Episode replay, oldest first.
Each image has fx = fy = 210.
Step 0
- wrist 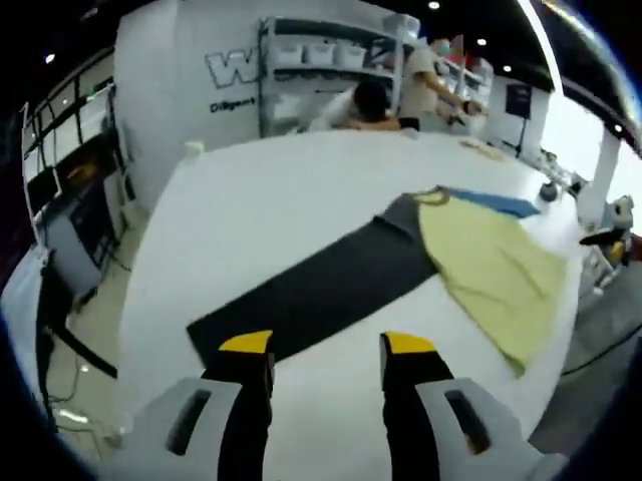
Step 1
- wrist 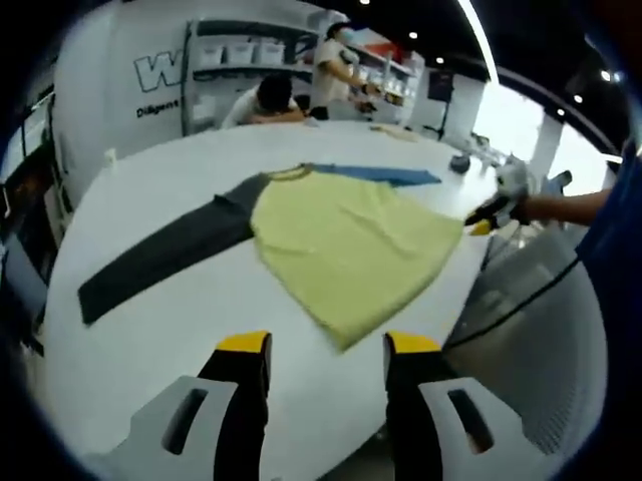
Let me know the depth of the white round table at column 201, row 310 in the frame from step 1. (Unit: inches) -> 7.4
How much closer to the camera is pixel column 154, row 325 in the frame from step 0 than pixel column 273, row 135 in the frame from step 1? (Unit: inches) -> 20.9
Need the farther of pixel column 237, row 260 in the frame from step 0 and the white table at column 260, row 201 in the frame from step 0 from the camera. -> white table at column 260, row 201 in the frame from step 0
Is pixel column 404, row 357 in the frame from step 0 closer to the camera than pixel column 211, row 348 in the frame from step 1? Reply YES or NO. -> YES
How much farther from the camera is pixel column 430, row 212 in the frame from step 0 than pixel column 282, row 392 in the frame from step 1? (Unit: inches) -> 8.1
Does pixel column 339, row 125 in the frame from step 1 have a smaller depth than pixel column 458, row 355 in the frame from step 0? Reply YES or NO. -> NO
